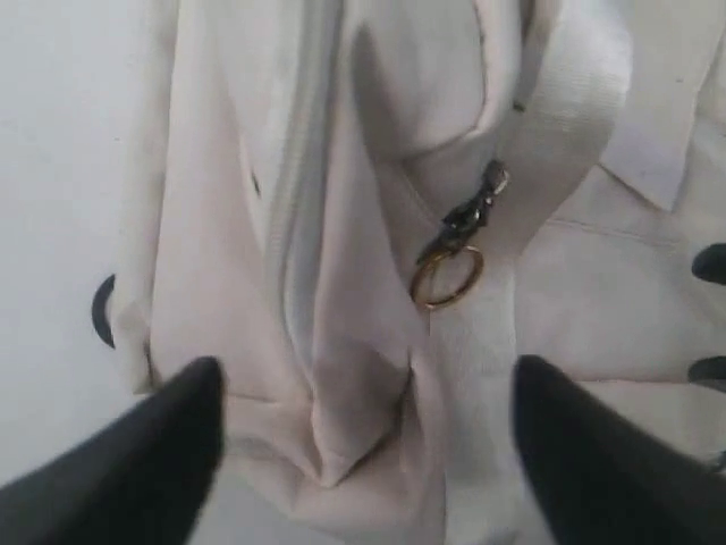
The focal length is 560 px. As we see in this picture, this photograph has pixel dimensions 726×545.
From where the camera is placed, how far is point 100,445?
81 mm

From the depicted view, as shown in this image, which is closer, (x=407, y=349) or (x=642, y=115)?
(x=407, y=349)

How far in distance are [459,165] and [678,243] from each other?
9.08 inches

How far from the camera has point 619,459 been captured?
7.8 centimetres

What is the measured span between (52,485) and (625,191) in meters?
0.293

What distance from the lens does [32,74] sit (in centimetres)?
24.2

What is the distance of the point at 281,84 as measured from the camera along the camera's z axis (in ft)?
0.357

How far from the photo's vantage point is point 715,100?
33.8 centimetres

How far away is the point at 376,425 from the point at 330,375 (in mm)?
31

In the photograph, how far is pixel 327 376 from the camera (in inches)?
5.91

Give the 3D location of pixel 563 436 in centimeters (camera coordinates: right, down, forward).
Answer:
(3.4, 3.2, 9.6)

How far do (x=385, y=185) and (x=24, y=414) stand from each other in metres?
0.169

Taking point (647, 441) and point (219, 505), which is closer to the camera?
point (647, 441)

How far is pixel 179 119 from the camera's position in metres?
0.249

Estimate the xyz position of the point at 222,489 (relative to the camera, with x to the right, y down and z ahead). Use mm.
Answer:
(-59, 103, 240)

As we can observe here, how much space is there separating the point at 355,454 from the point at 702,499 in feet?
0.383

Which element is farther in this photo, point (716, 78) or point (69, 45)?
point (716, 78)

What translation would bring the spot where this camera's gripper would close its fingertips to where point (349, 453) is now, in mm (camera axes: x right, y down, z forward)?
(-5, 31, 50)

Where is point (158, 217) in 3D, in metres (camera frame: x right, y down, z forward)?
(-0.082, -0.012, 0.228)

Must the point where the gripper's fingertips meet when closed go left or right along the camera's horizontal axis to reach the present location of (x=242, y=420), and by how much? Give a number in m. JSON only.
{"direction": "left", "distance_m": 0.043}

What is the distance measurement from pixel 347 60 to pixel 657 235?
0.261 m

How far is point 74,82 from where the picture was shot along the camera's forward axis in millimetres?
249

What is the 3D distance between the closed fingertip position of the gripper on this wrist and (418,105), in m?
0.066

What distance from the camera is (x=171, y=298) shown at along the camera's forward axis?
215 millimetres

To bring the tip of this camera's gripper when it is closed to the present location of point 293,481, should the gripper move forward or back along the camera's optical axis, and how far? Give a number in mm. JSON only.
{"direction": "forward", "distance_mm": 67}

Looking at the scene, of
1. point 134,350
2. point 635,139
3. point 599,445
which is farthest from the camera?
point 635,139

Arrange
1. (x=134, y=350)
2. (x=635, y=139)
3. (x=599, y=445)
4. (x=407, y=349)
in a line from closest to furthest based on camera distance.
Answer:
(x=599, y=445)
(x=407, y=349)
(x=134, y=350)
(x=635, y=139)
